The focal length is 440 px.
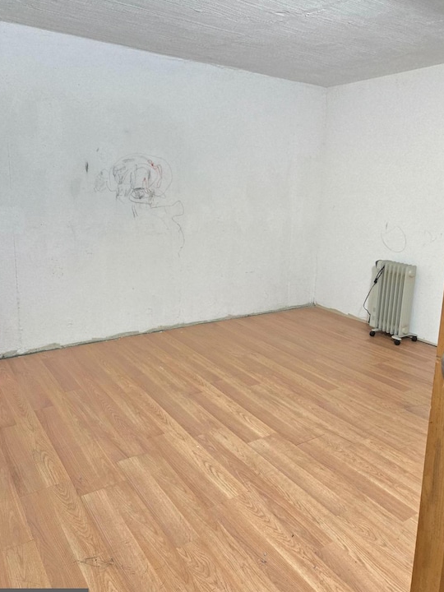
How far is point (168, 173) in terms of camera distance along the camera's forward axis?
13.2 ft

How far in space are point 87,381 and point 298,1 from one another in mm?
2806

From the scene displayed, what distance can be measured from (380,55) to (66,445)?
3605 millimetres

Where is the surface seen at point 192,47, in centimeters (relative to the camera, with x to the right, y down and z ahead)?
(-23, -200, 346)

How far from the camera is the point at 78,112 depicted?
349cm

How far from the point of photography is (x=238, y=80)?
164 inches

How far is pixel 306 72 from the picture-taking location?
4109mm

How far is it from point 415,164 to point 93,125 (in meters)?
2.88

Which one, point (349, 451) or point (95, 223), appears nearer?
point (349, 451)

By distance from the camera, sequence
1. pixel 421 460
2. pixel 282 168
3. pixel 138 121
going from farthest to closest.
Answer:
pixel 282 168 → pixel 138 121 → pixel 421 460

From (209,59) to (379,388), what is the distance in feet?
10.2

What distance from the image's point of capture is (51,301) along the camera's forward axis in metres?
3.72

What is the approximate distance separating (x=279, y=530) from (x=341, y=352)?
2.18 meters

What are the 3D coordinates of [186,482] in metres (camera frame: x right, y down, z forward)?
(-0.17, 0.91, 2.21)

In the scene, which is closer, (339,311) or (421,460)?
(421,460)

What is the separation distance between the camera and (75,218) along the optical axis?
12.0ft

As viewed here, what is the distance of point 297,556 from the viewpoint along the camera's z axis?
1.79 meters

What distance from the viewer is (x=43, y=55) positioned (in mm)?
3268

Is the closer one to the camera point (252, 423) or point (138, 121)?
point (252, 423)

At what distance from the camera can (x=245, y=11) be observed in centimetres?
261

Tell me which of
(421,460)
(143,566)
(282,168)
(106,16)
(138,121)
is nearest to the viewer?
(143,566)

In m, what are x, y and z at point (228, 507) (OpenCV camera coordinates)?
(0.03, 0.96, 2.04)

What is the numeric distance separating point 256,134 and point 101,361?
267 cm
